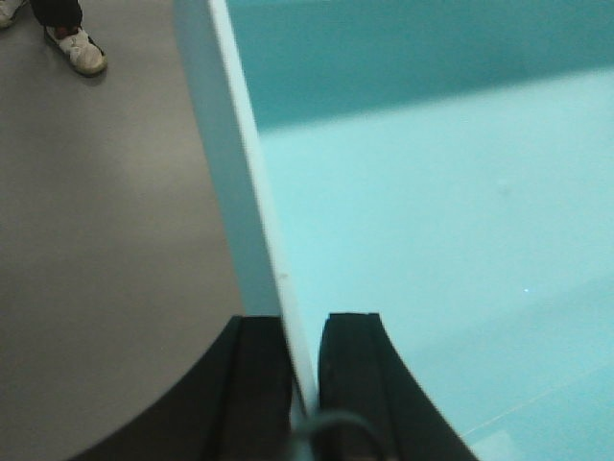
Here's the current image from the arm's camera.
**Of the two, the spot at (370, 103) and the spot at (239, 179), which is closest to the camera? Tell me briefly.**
Pretty sure it's the spot at (239, 179).

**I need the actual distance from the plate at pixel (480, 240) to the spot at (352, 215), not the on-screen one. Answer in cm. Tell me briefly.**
I'd need a view that shows the plate, and this one doesn't.

